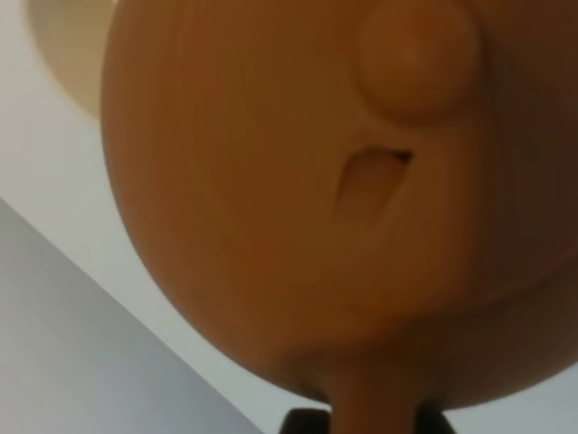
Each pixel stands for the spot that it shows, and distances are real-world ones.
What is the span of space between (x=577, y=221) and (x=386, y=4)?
35mm

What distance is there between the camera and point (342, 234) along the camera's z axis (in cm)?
9.8

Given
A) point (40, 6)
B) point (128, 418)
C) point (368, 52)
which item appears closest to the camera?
point (368, 52)

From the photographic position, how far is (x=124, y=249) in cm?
39.1

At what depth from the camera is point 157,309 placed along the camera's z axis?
405 mm

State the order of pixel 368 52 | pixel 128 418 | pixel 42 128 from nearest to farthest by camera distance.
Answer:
pixel 368 52
pixel 42 128
pixel 128 418

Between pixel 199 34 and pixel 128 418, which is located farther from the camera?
pixel 128 418

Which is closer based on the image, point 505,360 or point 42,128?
point 505,360

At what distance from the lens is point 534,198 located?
0.320ft

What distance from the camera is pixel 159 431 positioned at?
434mm

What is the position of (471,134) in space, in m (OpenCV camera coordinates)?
(0.021, -0.009, 0.095)

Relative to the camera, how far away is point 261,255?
0.101m

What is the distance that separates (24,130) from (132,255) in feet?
0.234

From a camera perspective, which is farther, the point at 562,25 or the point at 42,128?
the point at 42,128

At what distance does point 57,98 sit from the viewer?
35.0cm

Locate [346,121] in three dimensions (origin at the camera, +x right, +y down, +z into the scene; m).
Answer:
(0.007, -0.011, 0.097)

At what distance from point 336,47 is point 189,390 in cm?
36.5

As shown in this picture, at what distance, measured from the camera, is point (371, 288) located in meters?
0.098

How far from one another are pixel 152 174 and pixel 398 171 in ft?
0.102

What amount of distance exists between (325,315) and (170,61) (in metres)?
0.036

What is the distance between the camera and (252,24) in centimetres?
9.9

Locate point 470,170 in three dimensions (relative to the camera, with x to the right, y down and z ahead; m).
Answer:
(0.021, -0.005, 0.095)

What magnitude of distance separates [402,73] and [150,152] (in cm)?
3.4
